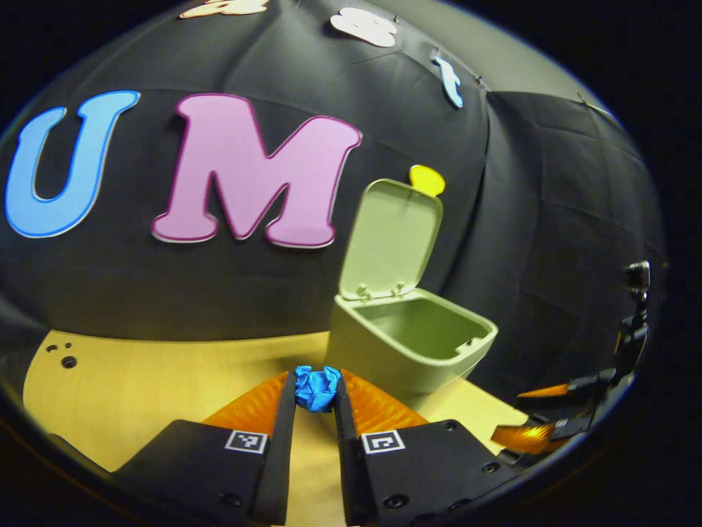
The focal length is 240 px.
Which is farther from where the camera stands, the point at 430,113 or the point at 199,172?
the point at 430,113

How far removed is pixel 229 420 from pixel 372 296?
0.314 metres

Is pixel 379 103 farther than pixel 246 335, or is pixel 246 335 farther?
pixel 246 335

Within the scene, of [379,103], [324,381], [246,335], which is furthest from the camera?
[246,335]

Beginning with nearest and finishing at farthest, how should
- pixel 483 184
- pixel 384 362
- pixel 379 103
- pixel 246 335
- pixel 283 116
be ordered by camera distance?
pixel 384 362 < pixel 283 116 < pixel 379 103 < pixel 246 335 < pixel 483 184

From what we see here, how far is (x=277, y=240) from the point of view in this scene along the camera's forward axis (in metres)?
0.430

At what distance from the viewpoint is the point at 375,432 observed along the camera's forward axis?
6.6 cm

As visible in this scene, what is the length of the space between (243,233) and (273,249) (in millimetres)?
72

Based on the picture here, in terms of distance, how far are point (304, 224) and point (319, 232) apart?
0.037 m

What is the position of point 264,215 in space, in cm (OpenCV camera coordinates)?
(-15.6, -10.2, 39.9)

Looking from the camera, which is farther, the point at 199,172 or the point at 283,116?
the point at 283,116

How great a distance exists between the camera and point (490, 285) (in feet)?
2.700

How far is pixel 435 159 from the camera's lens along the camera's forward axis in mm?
583

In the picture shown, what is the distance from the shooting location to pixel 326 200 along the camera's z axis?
44.5cm

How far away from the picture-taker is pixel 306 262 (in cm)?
48.6

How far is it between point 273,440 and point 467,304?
995 millimetres

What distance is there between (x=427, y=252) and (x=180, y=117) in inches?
20.61

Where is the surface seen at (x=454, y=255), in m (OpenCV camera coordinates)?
(0.412, -0.040, 0.865)

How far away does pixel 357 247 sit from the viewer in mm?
321

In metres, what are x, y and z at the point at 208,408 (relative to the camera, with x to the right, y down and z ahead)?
(-0.250, 0.309, 0.293)

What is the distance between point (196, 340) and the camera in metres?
0.440

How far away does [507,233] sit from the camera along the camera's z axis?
0.770m

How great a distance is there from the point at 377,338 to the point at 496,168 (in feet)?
3.167
